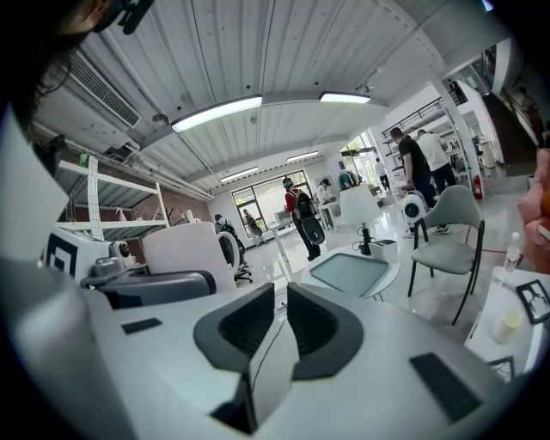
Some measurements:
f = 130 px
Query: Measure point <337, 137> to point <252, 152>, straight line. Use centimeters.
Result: Estimated: 294.2 centimeters.
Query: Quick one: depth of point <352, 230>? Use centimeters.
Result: About 288.0 centimeters.
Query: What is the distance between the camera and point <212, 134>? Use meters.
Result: I'd estimate 2.074 meters.
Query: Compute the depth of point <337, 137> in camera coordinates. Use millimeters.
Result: Maybe 3799 millimeters.
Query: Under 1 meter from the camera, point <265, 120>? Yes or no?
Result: no
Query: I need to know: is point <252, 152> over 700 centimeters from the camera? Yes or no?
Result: no
